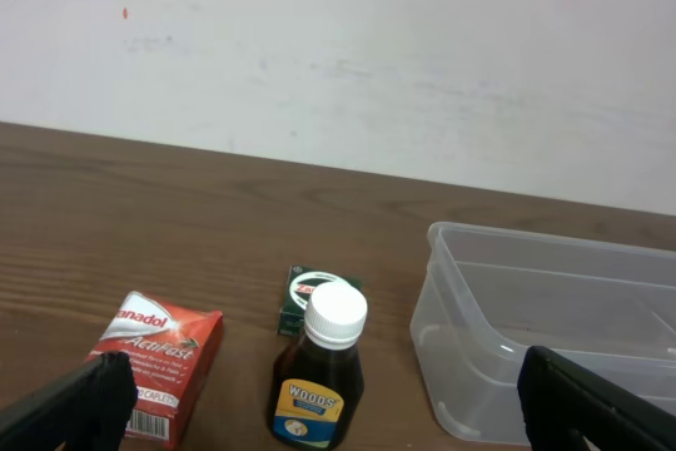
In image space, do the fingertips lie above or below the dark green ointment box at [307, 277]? below
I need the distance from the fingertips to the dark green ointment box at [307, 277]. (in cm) 24.9 centimeters
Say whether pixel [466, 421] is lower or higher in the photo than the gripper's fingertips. lower
